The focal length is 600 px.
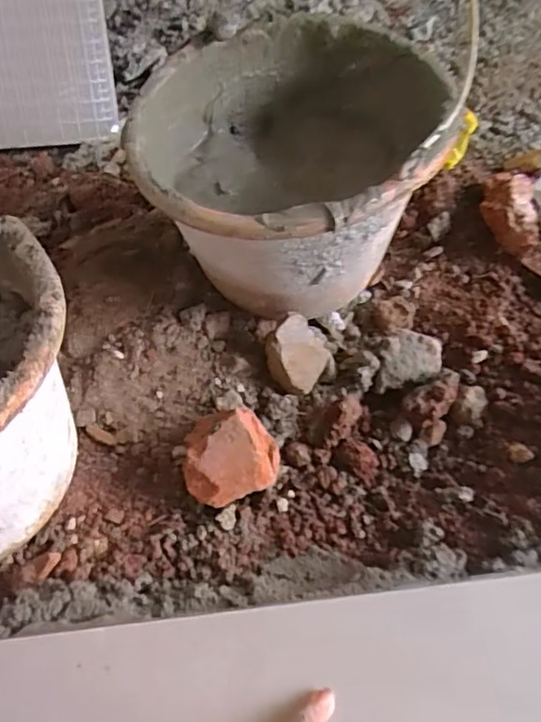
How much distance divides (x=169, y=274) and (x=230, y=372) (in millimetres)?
138

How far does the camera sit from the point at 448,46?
0.886m

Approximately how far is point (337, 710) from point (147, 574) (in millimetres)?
168

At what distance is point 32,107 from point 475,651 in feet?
2.654

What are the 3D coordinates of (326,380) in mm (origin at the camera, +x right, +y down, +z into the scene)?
(54, 18, 585)

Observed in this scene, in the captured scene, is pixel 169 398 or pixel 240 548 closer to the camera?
pixel 240 548

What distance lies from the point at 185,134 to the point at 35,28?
14.48 inches

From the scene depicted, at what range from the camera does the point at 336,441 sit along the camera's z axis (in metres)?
0.551

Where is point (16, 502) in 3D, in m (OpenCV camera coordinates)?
(-0.178, 0.098, 0.428)

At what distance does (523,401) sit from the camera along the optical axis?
1.801 feet

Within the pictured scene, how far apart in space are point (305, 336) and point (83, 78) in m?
0.519

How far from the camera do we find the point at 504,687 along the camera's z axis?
378 millimetres

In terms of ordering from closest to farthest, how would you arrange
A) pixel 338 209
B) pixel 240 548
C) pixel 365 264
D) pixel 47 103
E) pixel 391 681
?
pixel 391 681, pixel 338 209, pixel 240 548, pixel 365 264, pixel 47 103

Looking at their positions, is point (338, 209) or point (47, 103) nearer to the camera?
point (338, 209)

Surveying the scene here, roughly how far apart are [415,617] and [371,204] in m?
0.286

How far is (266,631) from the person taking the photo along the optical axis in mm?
408

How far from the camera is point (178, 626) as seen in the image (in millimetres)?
412

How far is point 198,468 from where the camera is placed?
1.658 feet

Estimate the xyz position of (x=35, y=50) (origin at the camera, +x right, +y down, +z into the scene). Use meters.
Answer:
(-0.310, -0.411, 0.772)

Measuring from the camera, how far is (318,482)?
0.534 meters

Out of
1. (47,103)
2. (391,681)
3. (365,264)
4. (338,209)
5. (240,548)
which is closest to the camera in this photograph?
(391,681)

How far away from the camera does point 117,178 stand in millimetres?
778
